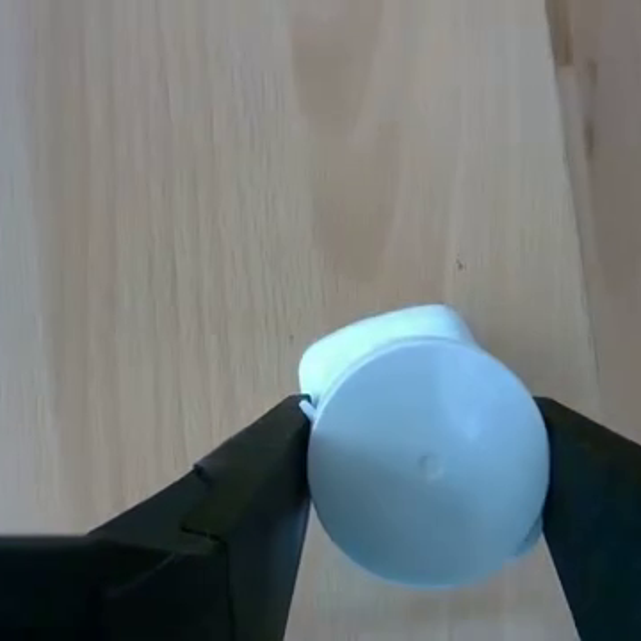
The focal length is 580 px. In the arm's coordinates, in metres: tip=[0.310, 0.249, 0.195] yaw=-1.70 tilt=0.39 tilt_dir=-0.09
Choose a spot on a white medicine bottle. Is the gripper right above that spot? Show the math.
White medicine bottle: pixel (422, 456)
Going straight down, the gripper lands at: (430, 425)
Offset right in the picture ≈ -0.003 m
Offset up in the picture ≈ -0.001 m
Picture right, in the arm's axes = (cos(yaw), sin(yaw)) = (cos(-1.70), sin(-1.70)) = (-0.129, -0.992)
Picture up, in the arm's axes = (-sin(yaw), cos(yaw)) = (0.992, -0.129)
Move = offset right * picture right + offset up * picture up = -0.003 * (-0.129, -0.992) + (-0.001) * (0.992, -0.129) = (-0.001, 0.003) m
Goal = tip + move = (0.310, 0.249) + (-0.001, 0.003) = (0.309, 0.252) m
Distance to move = sqrt((-0.001)^2 + 0.003^2) = 0.003 m
Lined up (within 0.02 m)? 0.003 < 0.02, so yes
